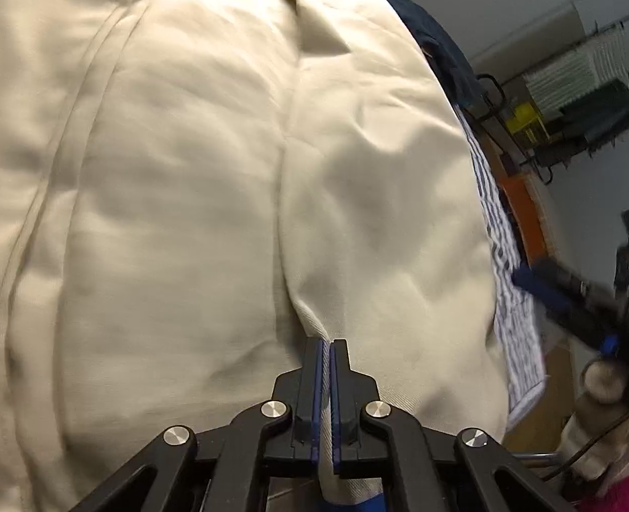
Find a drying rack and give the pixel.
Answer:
(575,91)

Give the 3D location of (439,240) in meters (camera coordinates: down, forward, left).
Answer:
(-0.011, 0.192, -0.082)

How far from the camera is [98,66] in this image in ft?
0.351

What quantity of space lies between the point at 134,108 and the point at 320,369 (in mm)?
141

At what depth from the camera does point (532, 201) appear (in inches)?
57.68

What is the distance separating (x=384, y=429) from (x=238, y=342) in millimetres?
70

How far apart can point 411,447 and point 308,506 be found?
0.080 metres

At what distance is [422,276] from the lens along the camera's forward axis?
0.573 feet

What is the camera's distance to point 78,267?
0.292 ft

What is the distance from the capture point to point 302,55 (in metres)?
0.218

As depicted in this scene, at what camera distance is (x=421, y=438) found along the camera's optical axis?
63 mm

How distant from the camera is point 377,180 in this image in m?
0.176

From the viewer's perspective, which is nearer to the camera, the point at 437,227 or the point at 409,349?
the point at 409,349

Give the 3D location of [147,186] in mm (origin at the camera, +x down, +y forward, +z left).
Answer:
(-30, 114, 70)

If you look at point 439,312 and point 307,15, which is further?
point 307,15

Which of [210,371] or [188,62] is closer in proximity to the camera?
[210,371]

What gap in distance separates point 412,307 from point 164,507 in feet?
0.486

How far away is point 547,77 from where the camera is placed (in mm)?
1361
